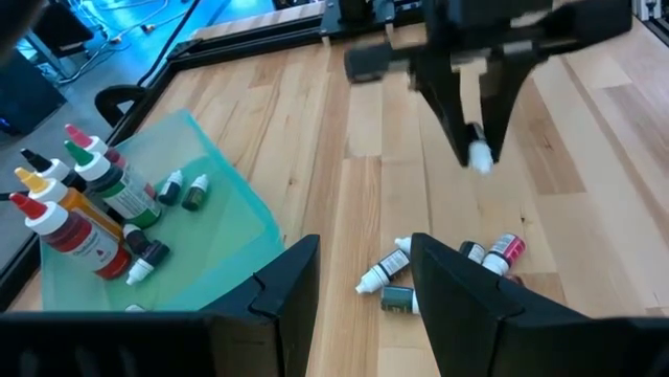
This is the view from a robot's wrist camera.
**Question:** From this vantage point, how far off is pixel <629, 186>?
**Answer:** around 11.0 in

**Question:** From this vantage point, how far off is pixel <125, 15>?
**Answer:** around 154.0 in

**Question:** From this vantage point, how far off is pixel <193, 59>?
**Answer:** around 25.0 in

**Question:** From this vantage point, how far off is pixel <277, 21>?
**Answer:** around 26.5 in

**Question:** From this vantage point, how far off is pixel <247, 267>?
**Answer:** around 10.6 in

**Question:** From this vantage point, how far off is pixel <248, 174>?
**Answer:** around 16.1 in

